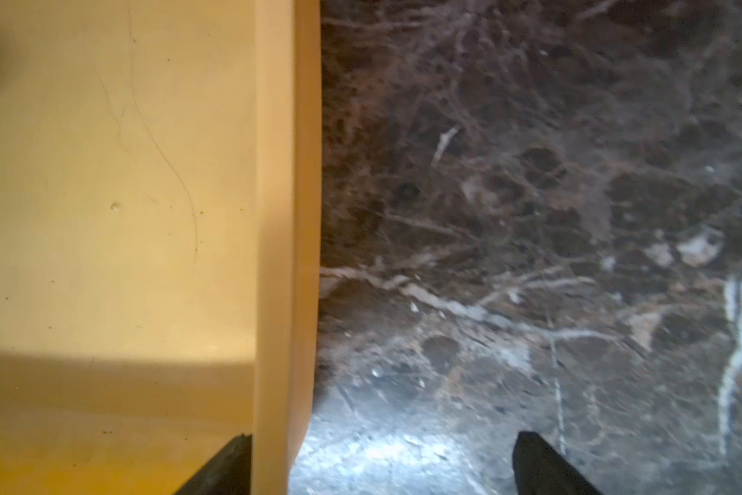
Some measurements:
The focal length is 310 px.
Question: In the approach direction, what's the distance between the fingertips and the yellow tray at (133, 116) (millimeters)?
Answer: The yellow tray at (133, 116) is 90 millimetres ahead.

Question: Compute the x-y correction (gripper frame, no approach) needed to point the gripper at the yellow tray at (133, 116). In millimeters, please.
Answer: Move 114 millimetres left and 85 millimetres up.

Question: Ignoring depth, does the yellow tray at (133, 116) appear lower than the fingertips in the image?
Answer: No.

